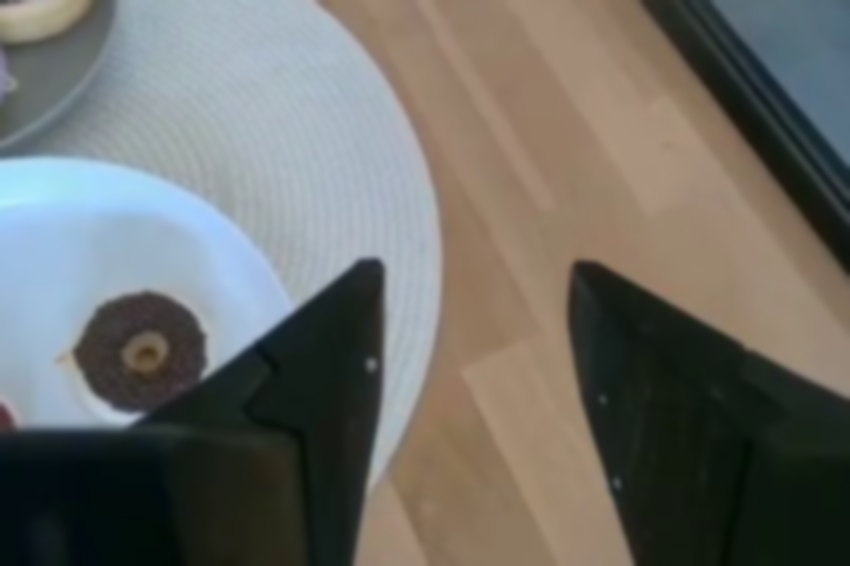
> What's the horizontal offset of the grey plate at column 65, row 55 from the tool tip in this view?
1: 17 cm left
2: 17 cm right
1
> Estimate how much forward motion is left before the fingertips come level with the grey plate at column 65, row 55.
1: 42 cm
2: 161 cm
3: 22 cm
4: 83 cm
3
